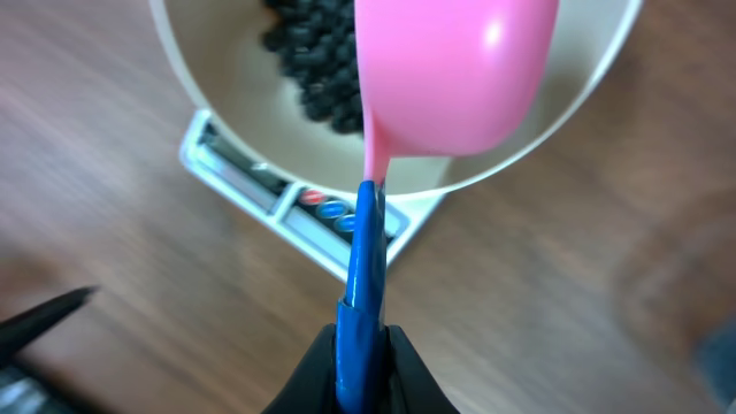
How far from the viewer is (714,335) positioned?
0.770 feet

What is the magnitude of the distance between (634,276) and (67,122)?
40.8 centimetres

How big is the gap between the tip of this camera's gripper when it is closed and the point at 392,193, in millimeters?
63

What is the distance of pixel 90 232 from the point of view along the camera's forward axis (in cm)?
29.4

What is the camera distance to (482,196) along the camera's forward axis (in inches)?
9.39

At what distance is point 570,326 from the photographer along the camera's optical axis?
0.820ft

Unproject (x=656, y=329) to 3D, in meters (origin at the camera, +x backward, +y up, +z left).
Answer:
(-0.241, -0.081, -0.191)

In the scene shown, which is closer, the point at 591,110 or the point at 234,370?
the point at 591,110

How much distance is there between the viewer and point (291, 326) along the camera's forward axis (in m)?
0.285

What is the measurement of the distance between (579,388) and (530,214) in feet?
0.436

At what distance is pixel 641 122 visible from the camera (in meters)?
0.214

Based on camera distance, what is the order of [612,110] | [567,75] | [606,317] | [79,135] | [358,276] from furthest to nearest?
[79,135], [606,317], [612,110], [567,75], [358,276]

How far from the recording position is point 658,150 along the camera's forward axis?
0.709ft

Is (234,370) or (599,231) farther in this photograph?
(234,370)

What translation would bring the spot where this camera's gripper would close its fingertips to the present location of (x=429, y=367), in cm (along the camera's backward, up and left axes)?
(-18.0, -8.4, -4.8)

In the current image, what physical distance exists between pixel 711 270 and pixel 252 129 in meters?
0.279

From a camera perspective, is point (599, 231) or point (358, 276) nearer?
point (358, 276)

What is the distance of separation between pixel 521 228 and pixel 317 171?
150 millimetres

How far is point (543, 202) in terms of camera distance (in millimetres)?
234

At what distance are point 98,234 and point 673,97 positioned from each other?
0.403 metres

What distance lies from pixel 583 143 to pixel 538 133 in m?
0.117

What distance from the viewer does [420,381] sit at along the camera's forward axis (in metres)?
0.065

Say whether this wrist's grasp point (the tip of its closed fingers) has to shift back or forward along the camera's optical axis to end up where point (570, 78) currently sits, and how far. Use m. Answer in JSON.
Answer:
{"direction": "forward", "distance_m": 0.034}

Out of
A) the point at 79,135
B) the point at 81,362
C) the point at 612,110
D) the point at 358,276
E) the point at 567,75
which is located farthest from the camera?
the point at 81,362

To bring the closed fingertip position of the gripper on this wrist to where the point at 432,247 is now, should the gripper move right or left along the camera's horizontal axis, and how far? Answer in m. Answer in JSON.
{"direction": "right", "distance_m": 0.047}

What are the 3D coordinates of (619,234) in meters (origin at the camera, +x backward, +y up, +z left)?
(-0.231, -0.017, -0.159)

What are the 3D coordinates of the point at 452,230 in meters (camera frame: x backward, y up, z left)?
(-0.247, -0.016, -0.058)
